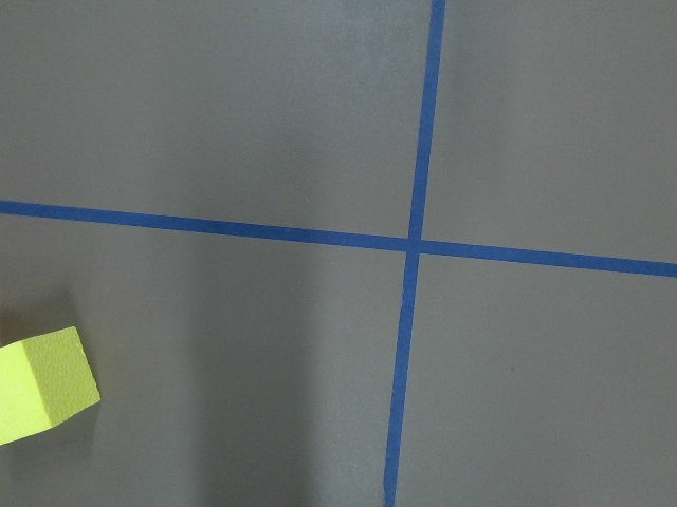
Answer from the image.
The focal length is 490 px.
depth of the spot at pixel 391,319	365 millimetres.
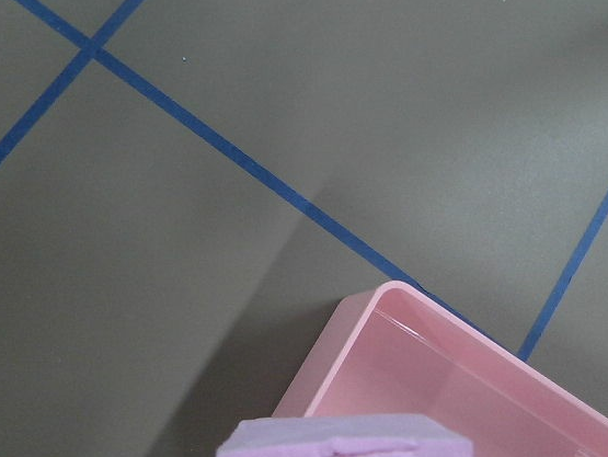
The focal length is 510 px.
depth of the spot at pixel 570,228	421 millimetres.
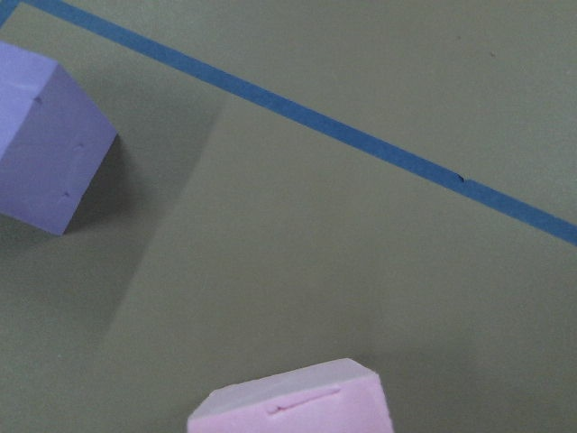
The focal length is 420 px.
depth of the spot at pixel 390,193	213 millimetres.
